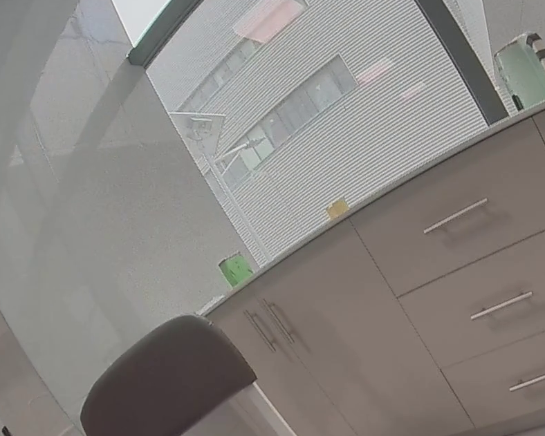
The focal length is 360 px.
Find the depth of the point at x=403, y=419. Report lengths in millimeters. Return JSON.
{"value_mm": 856}
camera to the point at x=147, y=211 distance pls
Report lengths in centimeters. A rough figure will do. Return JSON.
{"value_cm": 150}
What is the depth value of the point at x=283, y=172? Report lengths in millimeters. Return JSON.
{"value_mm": 1597}
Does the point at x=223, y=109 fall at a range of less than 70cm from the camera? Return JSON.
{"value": false}
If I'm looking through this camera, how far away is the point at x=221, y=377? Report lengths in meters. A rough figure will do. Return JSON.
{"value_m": 0.70}
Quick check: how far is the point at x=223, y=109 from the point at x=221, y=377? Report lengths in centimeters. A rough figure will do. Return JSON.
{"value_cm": 128}
